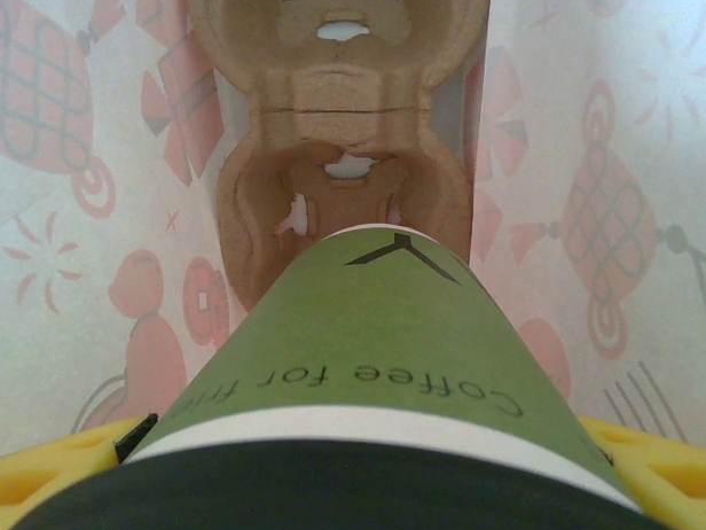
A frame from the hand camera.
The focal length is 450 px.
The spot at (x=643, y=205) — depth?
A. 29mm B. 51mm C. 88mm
C
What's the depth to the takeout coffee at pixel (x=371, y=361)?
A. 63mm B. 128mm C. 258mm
A
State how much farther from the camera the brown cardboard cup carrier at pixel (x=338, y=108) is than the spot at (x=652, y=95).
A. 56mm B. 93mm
B
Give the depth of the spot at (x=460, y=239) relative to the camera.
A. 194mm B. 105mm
A
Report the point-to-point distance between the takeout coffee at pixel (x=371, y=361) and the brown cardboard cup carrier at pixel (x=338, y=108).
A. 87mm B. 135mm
B
